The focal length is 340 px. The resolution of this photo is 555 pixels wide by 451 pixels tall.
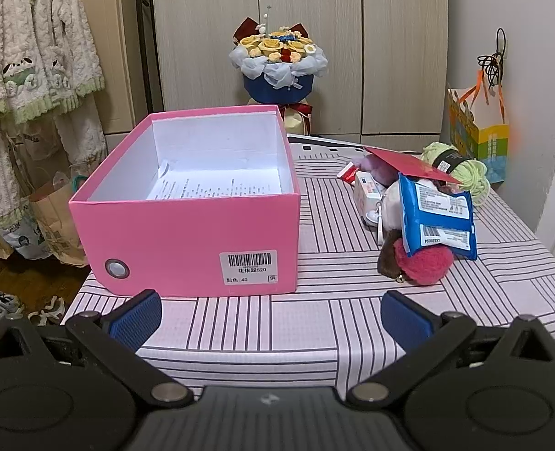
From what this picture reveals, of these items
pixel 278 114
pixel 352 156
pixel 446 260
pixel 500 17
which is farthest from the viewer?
pixel 500 17

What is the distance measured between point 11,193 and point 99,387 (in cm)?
110.1

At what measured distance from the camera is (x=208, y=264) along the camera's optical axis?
0.978 feet

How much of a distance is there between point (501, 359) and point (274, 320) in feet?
0.814

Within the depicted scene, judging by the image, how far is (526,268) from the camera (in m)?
0.339

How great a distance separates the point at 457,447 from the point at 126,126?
142.5cm

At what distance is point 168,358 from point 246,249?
0.118 m

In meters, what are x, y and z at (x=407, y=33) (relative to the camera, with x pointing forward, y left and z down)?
(1.013, -0.470, -0.676)

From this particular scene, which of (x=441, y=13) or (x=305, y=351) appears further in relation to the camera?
(x=441, y=13)

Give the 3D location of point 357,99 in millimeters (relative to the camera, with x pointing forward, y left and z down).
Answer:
(1143, -290, -449)

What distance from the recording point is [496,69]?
29.91 inches

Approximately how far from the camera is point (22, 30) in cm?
67.3

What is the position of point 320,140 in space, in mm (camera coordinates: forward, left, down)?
(709, -93, -181)

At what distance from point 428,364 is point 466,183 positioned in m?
0.432

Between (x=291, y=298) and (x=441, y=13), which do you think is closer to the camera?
(x=291, y=298)

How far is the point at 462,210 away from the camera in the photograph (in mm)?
351

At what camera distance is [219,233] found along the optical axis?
0.280 metres

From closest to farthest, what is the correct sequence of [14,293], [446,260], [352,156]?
1. [446,260]
2. [352,156]
3. [14,293]

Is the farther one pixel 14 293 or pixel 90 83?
pixel 14 293

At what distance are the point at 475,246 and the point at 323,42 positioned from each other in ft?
3.048

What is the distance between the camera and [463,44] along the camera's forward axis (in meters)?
0.974

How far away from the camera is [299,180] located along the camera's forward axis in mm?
537

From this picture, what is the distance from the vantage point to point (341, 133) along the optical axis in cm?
120.9
